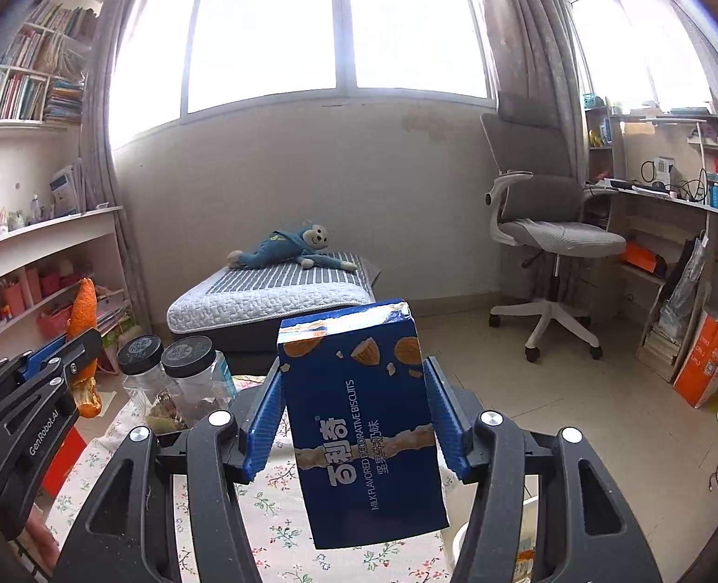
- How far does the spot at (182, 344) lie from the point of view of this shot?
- That's 39 cm.
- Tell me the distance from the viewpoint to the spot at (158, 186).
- Somewhere near 104 cm.
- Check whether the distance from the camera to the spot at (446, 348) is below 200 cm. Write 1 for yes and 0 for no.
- 1
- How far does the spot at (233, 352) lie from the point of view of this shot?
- That's 69 cm.
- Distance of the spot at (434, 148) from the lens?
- The depth is 114 cm.
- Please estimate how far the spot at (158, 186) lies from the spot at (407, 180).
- Close to 117 cm.
